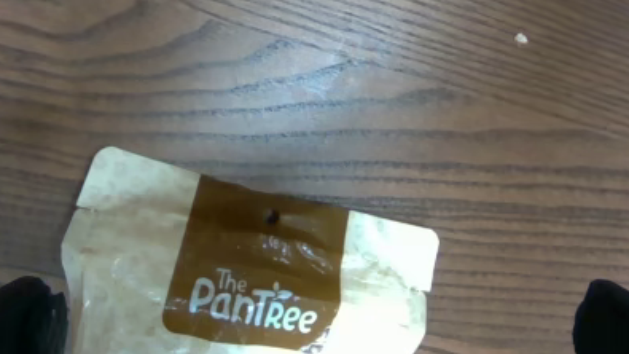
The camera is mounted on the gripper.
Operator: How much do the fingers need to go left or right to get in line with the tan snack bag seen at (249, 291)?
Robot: Left: 21 mm.
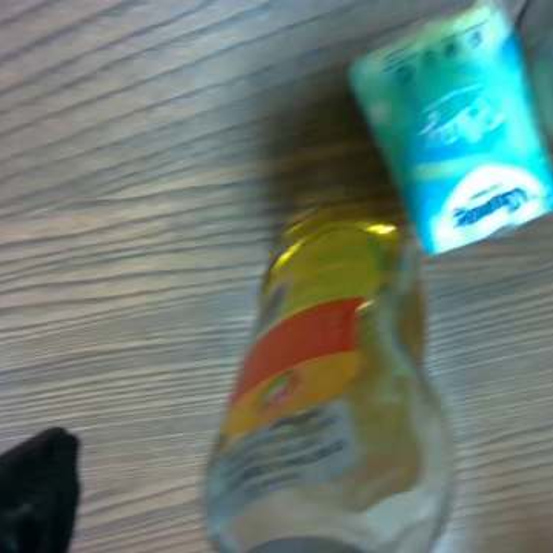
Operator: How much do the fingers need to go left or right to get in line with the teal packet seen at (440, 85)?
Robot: Right: 32 mm.
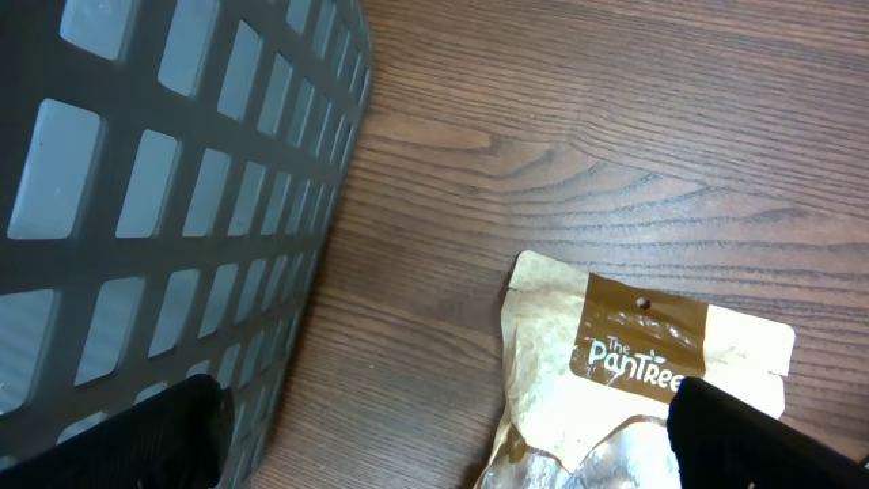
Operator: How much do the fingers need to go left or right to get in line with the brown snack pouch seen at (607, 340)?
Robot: Right: 96 mm.
